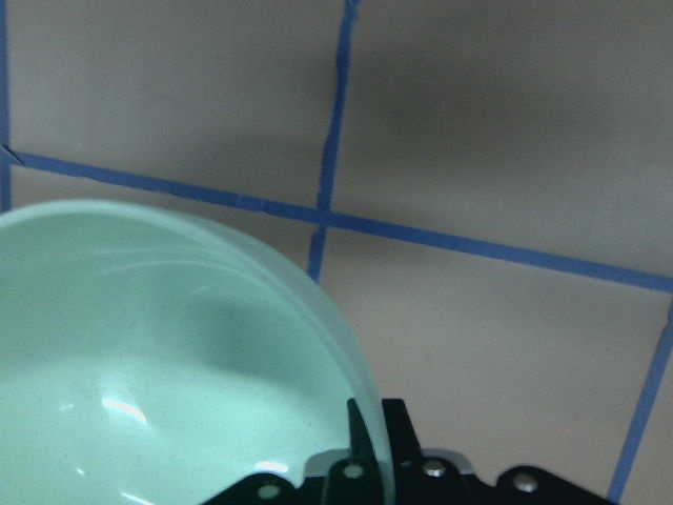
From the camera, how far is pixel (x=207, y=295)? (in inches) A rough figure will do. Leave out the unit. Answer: 7
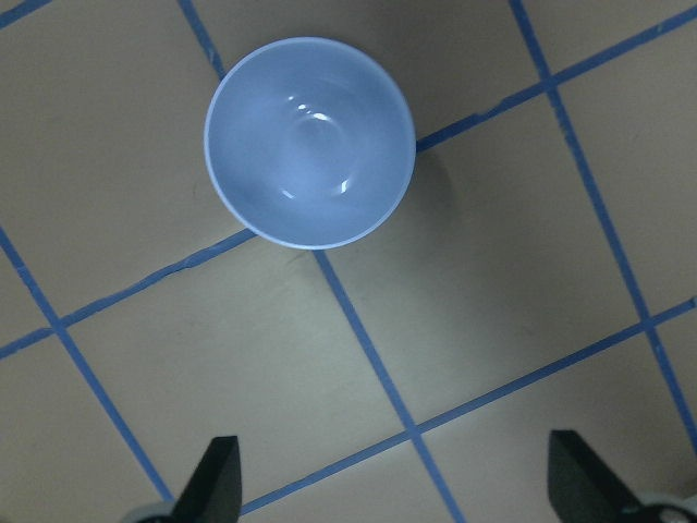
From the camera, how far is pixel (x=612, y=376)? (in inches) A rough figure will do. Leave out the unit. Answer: 19
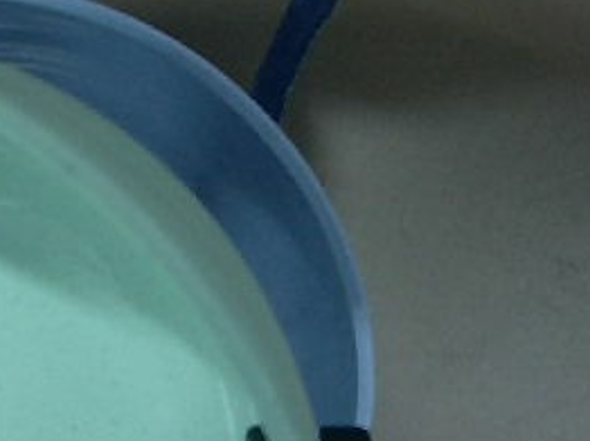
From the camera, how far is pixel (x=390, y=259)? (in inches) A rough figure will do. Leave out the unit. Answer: 10
